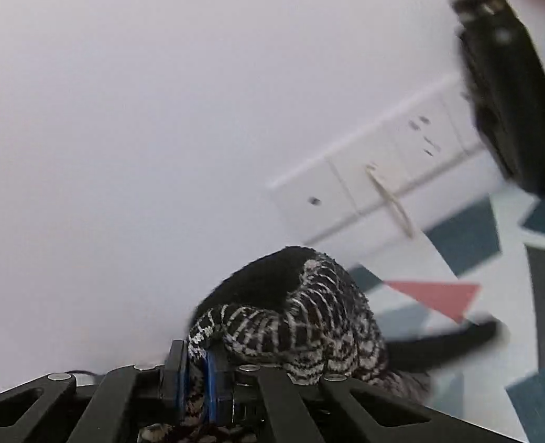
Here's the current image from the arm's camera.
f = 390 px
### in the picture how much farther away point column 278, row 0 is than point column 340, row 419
~12.6 in

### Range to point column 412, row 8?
~15.5 in

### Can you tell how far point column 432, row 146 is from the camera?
~17.9 in

